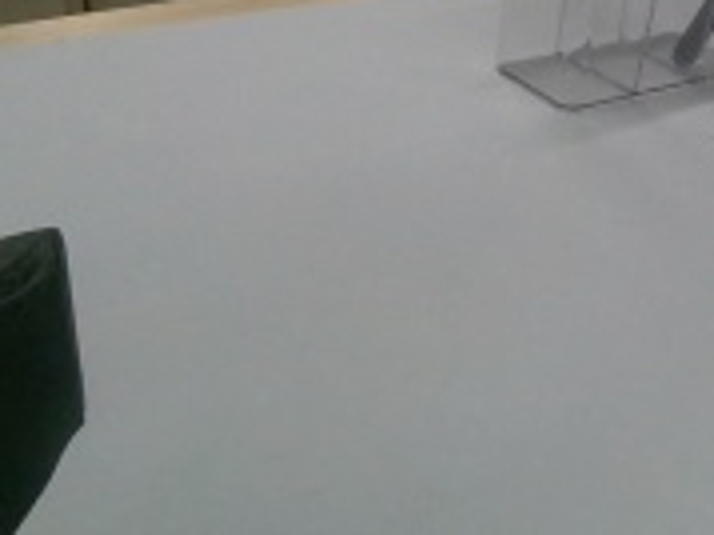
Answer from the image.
The point at (189,205) and the point at (644,45) differ in depth, and the closer of them is the point at (189,205).
The distance between the lens and the point at (388,297) is 277 mm.
The depth of the point at (592,389) is 246 mm.
Between the point at (205,33) and the point at (532,145), the one more in the foreground is the point at (532,145).
From where the picture was taken, the point at (225,45) is about 441 mm away.
